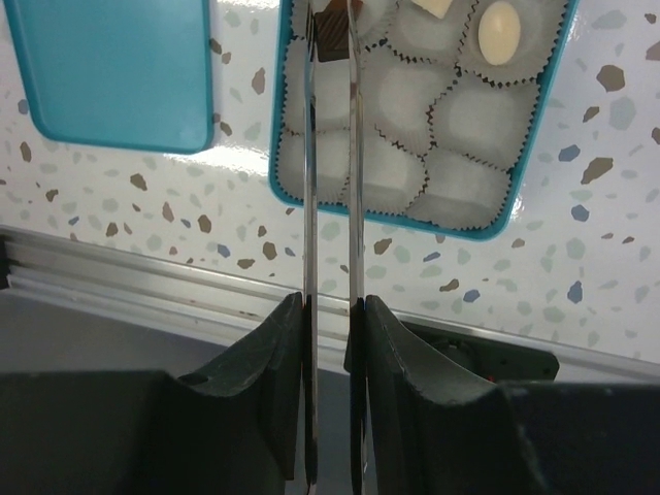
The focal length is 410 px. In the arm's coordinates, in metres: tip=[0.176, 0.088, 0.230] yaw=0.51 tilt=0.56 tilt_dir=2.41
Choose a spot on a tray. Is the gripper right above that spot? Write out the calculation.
Tray: at (475, 234)
Where the gripper would land: (385, 192)
Gap right in the picture ≈ 0.074 m
Gap up in the picture ≈ -0.026 m
Picture right, in the arm's axes = (cos(yaw), sin(yaw)) = (cos(0.51), sin(0.51)) = (0.873, 0.488)
Picture up, in the arm's axes = (-sin(yaw), cos(yaw)) = (-0.488, 0.873)
Move = gap right × picture right + gap up × picture up = 0.074 × (0.873, 0.488) + (-0.026) × (-0.488, 0.873) = (0.077, 0.013) m
New position = tip + move = (0.176, 0.088) + (0.077, 0.013) = (0.253, 0.101) m
Distance to move = √(0.077² + 0.013²) = 0.078 m
Lined up (within 0.02 m)? 0.078 ≥ 0.02, so no
